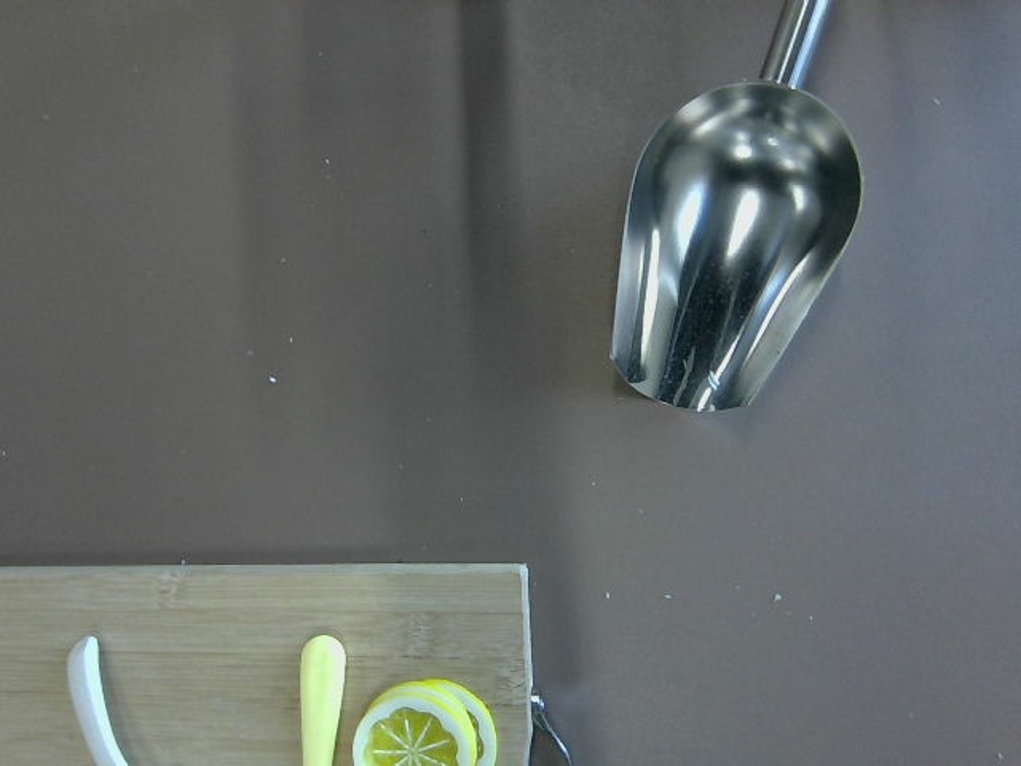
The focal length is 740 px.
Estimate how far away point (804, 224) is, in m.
0.33
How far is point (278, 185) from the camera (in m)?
0.39
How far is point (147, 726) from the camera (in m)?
0.38
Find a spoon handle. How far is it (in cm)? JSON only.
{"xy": [800, 24], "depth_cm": 31.1}
